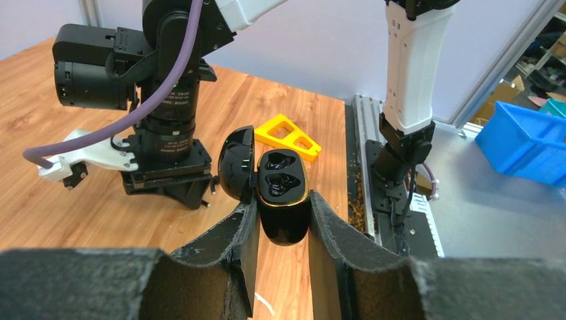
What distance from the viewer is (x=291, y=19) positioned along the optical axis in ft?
2.28

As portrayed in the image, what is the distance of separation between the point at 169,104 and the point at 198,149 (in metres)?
0.10

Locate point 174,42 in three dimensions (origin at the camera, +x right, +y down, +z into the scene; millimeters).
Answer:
(-92, -98, 233)

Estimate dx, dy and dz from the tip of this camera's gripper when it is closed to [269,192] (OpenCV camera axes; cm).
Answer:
(-0.6, -0.5, -2.9)

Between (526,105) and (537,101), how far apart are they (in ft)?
1.03

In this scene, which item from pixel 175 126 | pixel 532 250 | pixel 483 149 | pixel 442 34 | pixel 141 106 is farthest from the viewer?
pixel 483 149

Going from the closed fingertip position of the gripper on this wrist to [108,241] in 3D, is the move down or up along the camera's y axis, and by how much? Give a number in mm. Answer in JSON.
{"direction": "down", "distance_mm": 82}

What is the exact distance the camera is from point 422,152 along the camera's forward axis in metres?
0.48

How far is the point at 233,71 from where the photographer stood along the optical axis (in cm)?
73.9

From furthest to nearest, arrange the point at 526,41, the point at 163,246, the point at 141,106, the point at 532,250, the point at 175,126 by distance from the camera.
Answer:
the point at 526,41
the point at 532,250
the point at 163,246
the point at 175,126
the point at 141,106

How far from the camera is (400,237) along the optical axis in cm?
47.2

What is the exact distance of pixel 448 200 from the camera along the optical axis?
570 millimetres

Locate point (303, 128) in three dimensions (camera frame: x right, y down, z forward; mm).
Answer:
(33, -75, 629)

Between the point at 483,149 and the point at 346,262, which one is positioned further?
the point at 483,149

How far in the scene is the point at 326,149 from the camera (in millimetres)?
598

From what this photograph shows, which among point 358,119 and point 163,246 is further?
point 358,119

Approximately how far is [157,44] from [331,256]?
0.24 metres

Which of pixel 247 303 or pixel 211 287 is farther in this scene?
pixel 247 303

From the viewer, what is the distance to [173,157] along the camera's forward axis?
32.5cm

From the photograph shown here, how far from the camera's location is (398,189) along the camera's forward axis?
1.778 feet

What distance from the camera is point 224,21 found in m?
0.24

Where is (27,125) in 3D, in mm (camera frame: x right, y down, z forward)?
(-418, -59, 457)

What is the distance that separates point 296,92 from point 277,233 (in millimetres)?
648

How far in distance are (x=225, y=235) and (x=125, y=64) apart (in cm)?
24.1

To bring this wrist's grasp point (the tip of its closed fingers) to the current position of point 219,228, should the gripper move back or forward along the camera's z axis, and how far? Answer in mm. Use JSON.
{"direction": "back", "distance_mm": 55}

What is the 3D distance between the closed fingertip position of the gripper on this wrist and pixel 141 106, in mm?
151

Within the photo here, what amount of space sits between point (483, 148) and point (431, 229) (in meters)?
0.38
